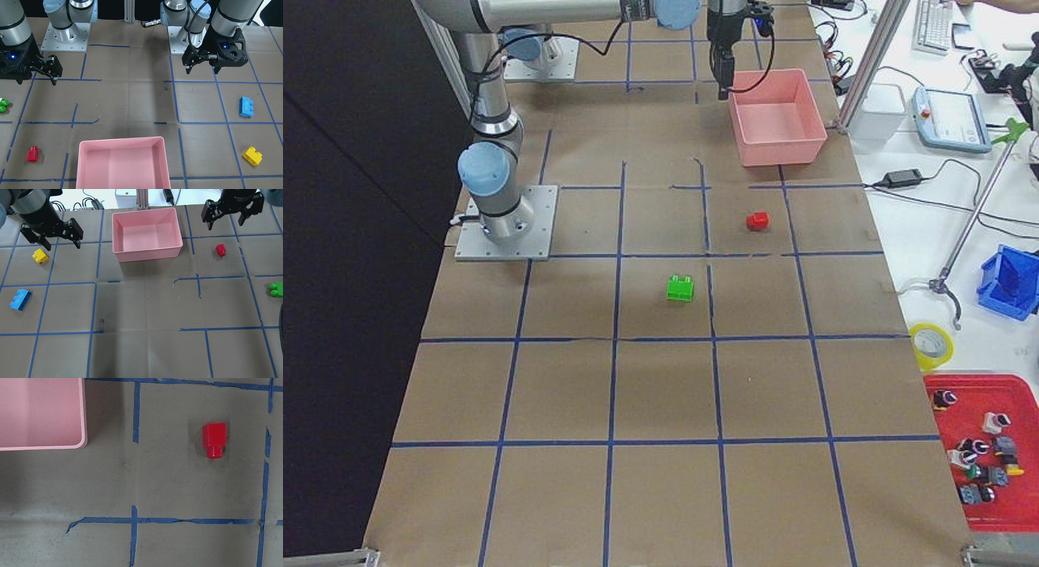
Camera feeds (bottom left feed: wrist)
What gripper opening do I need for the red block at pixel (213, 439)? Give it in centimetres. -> 3.8 cm
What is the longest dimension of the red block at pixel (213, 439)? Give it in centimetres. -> 5.8 cm
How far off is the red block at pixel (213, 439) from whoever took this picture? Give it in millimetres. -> 448 mm
